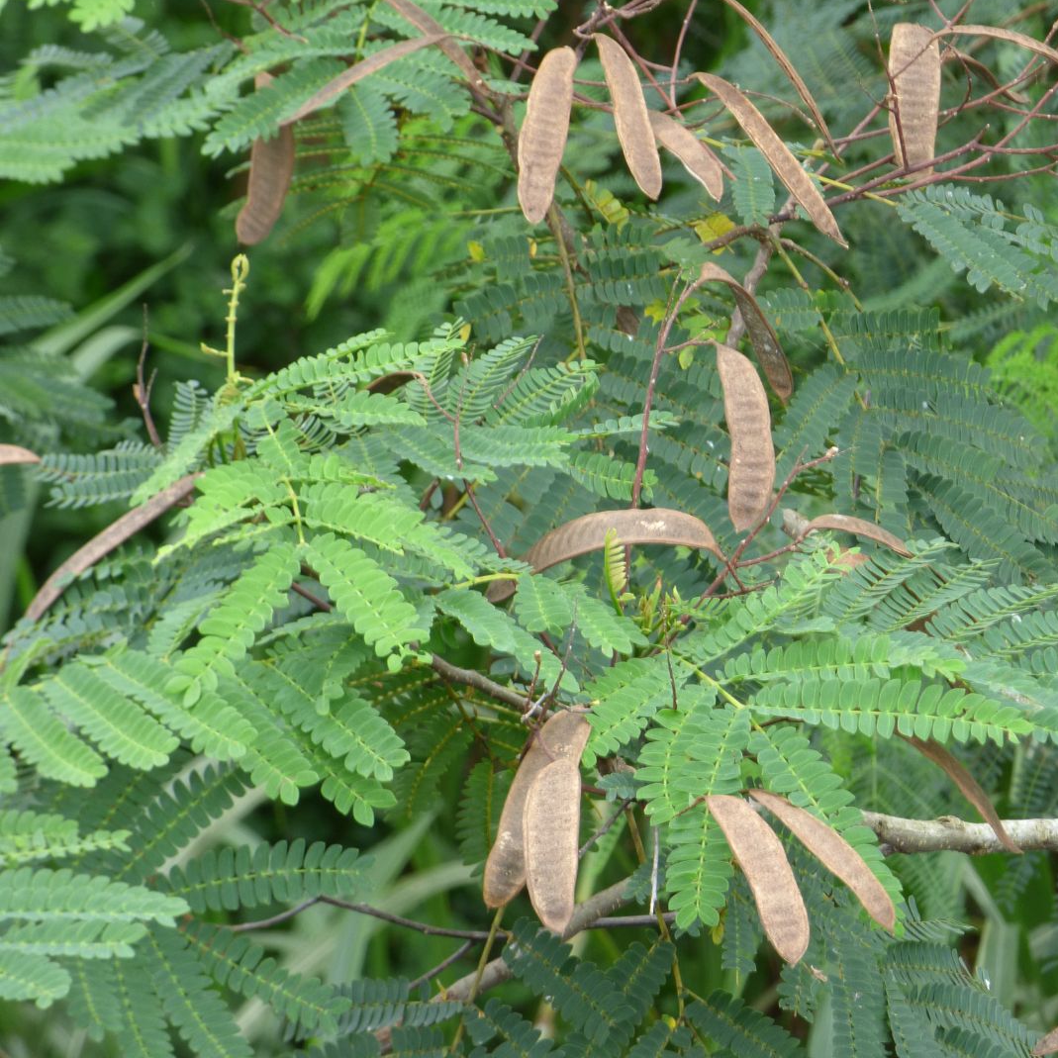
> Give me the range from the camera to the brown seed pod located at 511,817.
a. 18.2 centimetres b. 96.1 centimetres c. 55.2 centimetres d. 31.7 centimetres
b
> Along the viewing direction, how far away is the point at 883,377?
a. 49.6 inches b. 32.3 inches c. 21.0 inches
a
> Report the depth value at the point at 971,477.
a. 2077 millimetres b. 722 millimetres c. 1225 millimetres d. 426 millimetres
c
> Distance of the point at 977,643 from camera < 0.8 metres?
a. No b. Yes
a
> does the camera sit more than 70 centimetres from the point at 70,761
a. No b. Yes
b
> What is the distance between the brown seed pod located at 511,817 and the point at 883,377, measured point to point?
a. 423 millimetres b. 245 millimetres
a
